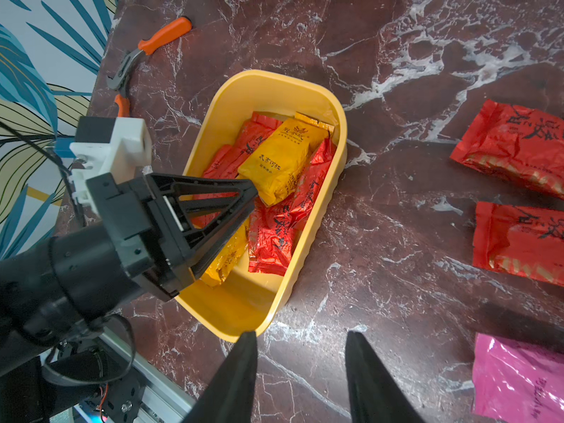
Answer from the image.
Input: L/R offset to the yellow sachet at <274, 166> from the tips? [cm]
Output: 2.8cm to the left
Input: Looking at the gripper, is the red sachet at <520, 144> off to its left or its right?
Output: right
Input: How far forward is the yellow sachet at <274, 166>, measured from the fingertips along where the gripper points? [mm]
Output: approx. 168mm
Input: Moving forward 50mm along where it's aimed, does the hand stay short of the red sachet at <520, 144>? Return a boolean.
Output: true
